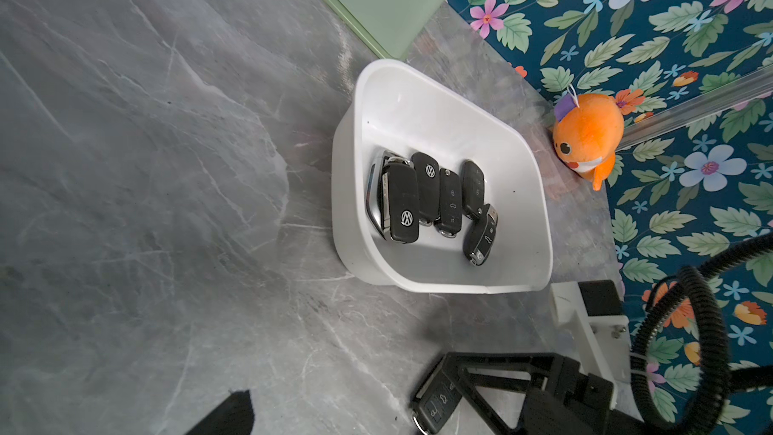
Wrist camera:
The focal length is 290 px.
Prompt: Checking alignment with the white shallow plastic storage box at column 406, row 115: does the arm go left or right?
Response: Right.

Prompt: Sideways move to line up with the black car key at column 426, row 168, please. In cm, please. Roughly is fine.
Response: Right 3 centimetres.

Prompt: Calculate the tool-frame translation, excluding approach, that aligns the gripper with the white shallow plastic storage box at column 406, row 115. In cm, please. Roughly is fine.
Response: Right 1 centimetre, up 7 centimetres.

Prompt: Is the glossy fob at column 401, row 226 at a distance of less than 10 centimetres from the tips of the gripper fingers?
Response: No.

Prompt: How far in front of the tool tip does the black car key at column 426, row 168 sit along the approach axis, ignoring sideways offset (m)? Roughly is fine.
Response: 0.22 metres.

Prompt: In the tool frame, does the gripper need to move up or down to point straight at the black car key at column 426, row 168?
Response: You'd move up.

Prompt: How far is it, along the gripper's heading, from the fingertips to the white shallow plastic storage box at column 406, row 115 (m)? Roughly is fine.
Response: 0.22 metres.

